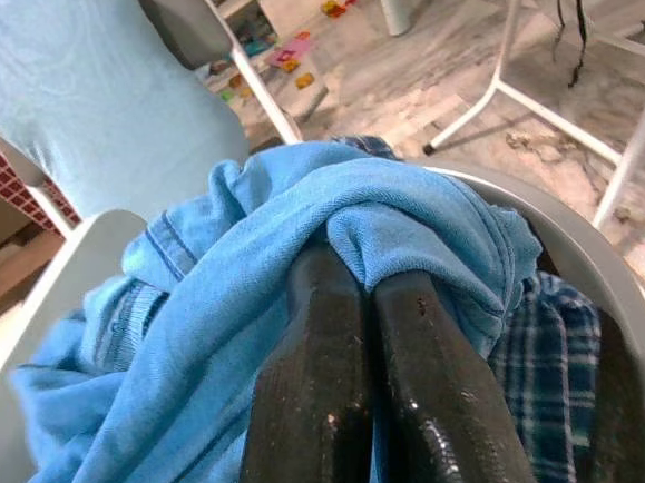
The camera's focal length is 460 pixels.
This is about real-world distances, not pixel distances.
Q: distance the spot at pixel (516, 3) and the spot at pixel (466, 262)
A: 101.5 cm
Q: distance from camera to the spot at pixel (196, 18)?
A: 66.9 cm
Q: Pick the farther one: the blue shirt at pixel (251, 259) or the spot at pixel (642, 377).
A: the spot at pixel (642, 377)
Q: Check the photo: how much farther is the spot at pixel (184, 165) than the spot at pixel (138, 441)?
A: 55.0 cm
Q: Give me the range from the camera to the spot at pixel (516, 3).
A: 91.5 cm
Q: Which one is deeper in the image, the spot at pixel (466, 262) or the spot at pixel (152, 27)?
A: the spot at pixel (152, 27)
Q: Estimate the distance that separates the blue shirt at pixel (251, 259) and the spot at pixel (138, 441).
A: 5.4 cm
